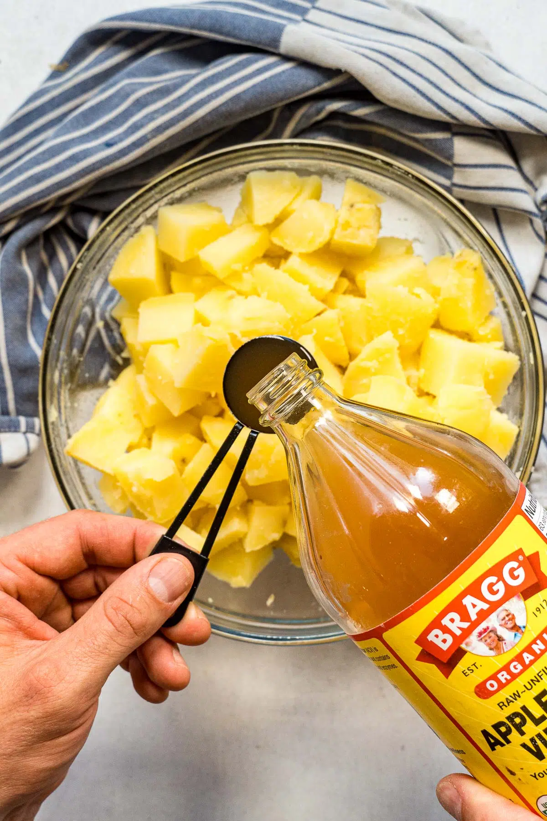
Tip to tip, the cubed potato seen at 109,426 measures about 5.0 centimetres.
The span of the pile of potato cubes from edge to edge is 20.5 centimetres.
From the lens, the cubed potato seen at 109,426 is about 43.2 centimetres away.
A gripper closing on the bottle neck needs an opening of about 2.7 centimetres.
